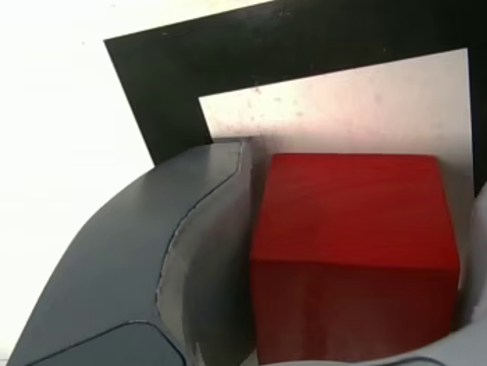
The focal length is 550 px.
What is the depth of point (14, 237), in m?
0.171
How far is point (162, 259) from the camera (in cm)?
8.4
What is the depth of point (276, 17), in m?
0.118
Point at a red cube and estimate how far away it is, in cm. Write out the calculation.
Location: (352, 259)
Edge pixels: (251, 258), (458, 258)
Span in pixels = 458 − 251 = 207 px
Real span ≈ 4.0 cm
Depth = focal length × real span / span in pixels = 550 × 4.0 / 207 = 10.6 cm
